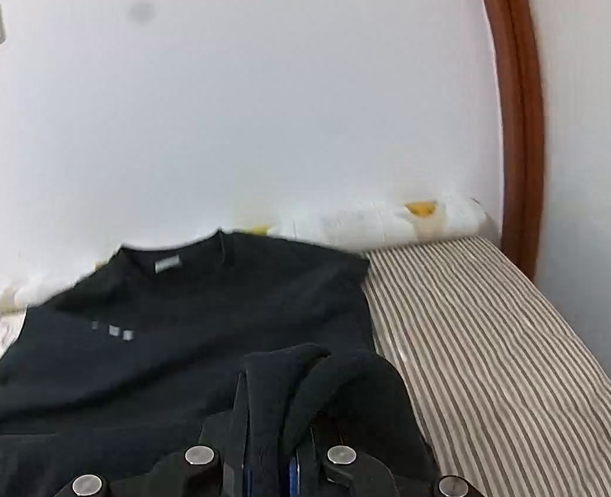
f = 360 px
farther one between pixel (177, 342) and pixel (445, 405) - Pixel (177, 342)
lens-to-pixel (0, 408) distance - 26 cm
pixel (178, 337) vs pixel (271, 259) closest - Pixel (178, 337)
